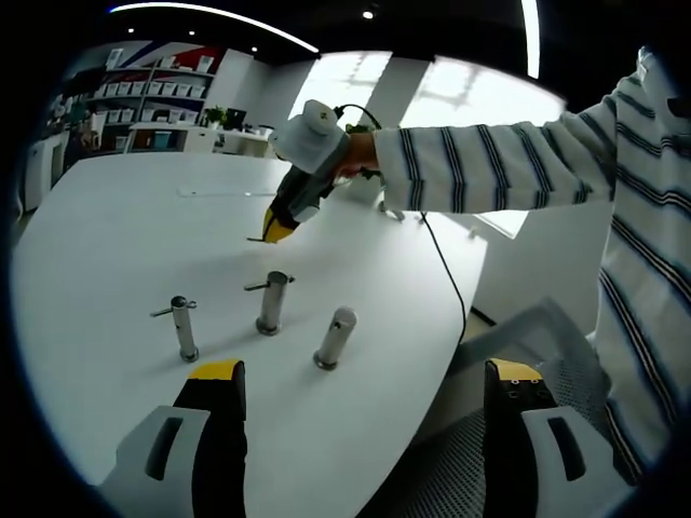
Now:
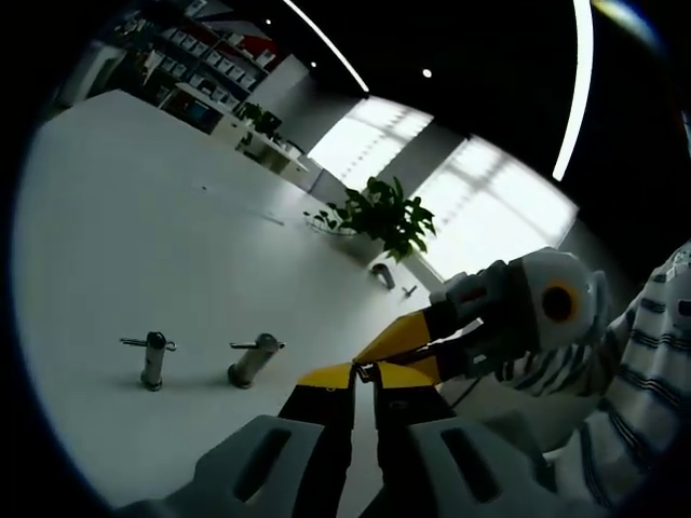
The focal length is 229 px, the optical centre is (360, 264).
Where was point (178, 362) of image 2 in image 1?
[208, 329]
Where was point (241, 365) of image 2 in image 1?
[263, 314]
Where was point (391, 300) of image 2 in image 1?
[406, 229]
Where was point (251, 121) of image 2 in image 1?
[216, 123]
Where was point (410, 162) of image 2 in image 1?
[385, 100]
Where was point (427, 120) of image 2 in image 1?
[386, 57]
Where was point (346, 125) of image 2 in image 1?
[309, 89]
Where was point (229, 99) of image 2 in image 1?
[187, 115]
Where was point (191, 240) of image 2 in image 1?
[196, 235]
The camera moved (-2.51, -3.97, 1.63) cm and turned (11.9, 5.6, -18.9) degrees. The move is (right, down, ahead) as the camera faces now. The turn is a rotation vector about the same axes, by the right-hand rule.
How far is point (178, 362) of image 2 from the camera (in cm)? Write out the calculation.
Same point in image 1: (208, 329)
Lens distortion: too large to triangulate
Estimated depth ≈ 13.7 cm
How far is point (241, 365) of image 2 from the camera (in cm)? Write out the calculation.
Same point in image 1: (263, 314)
Lens distortion: too large to triangulate
Estimated depth ≈ 16.6 cm
